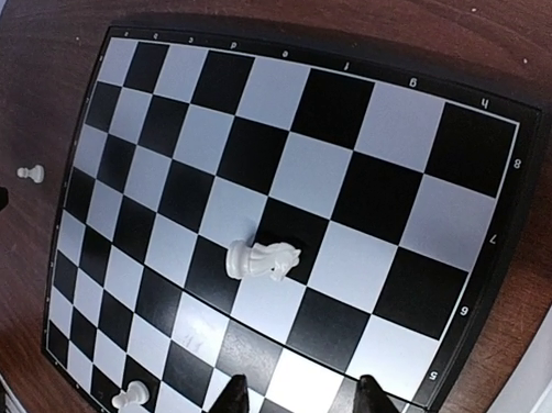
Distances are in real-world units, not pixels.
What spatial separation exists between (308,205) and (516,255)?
96 mm

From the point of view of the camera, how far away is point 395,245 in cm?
14.8

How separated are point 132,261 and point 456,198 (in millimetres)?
179

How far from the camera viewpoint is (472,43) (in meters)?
0.15

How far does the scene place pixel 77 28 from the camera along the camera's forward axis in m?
0.28

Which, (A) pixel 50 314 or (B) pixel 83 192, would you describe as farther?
(A) pixel 50 314

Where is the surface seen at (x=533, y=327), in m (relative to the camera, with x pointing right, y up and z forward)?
(0.115, -0.056, 0.134)

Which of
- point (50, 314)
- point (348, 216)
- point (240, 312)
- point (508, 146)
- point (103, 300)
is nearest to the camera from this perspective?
point (508, 146)

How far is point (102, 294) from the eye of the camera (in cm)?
22.5

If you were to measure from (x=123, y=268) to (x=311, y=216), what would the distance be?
12.6 centimetres

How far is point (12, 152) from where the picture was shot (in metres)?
0.32

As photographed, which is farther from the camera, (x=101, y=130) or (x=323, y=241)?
(x=101, y=130)

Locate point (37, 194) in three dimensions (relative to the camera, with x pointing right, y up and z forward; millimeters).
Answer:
(-218, 9, 294)

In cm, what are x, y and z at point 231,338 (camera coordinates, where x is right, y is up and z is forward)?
(-2.3, -6.7, 18.1)

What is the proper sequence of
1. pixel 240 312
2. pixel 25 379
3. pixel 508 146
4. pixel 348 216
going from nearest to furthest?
1. pixel 508 146
2. pixel 348 216
3. pixel 240 312
4. pixel 25 379

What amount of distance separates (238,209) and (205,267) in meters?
0.04

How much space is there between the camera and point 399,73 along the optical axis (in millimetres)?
147

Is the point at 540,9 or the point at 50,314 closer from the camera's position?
the point at 540,9

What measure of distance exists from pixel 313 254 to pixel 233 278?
0.04 metres

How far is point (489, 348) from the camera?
0.14 metres

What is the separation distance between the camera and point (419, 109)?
0.14 metres

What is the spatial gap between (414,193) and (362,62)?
63 mm

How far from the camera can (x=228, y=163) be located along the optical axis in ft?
0.60
